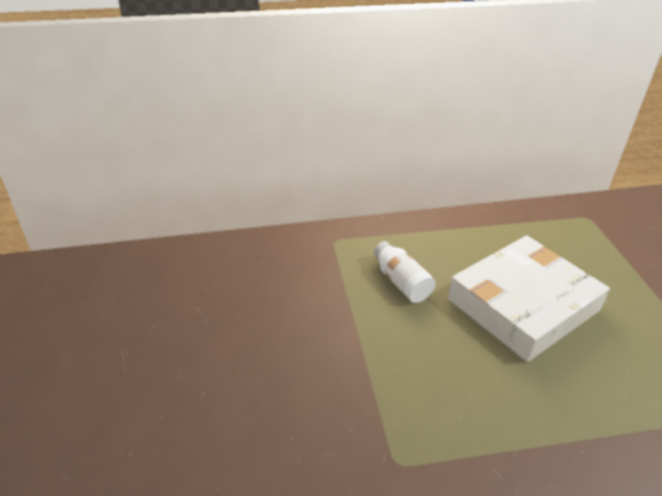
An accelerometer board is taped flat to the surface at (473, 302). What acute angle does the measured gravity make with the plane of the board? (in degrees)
1°.
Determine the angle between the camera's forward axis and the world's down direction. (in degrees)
50°.
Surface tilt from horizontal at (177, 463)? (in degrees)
0°.
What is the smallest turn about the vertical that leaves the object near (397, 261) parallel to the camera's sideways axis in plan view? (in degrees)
59°.
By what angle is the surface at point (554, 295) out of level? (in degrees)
0°.
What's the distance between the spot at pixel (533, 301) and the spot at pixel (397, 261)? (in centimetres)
20.4 cm.
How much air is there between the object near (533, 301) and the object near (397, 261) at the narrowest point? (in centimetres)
2.3 cm.
